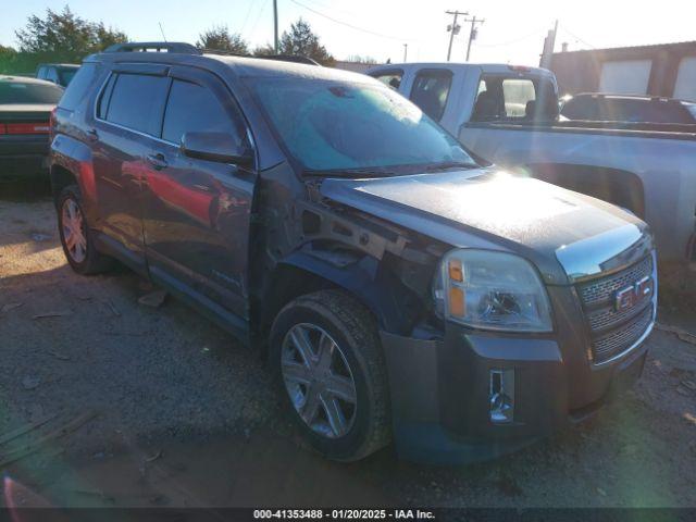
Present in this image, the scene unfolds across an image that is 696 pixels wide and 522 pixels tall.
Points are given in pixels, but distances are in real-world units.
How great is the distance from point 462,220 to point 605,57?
34.7 meters

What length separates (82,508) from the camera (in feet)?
7.76

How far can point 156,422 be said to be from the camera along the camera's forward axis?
2.95m

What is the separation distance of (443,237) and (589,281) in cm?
65

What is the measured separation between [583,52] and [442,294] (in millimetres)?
36728

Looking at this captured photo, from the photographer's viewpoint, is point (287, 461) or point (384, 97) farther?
point (384, 97)

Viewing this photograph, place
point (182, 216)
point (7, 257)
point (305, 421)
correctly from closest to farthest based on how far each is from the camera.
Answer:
point (305, 421) < point (182, 216) < point (7, 257)

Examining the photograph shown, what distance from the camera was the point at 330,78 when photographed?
361 centimetres

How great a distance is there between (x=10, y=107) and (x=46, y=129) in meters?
0.75

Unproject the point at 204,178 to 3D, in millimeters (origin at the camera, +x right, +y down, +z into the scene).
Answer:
(-833, -478, 3186)

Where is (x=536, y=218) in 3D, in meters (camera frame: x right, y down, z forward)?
(0.87, -0.20, 2.51)

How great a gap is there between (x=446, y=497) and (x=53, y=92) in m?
9.21

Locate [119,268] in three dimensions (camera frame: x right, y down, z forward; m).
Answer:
(-2.14, 0.07, 5.11)

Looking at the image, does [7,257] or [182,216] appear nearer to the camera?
[182,216]

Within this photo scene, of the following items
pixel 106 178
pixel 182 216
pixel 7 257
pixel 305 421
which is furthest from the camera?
pixel 7 257

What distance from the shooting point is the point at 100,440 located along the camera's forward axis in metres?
2.79

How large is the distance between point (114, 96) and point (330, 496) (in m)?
3.46

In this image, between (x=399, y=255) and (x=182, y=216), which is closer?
(x=399, y=255)

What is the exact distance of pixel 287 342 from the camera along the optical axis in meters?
2.81

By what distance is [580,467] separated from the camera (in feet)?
9.07

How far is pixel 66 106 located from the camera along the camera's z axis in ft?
16.2

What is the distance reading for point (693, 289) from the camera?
5062mm

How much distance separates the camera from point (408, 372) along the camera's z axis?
2230mm
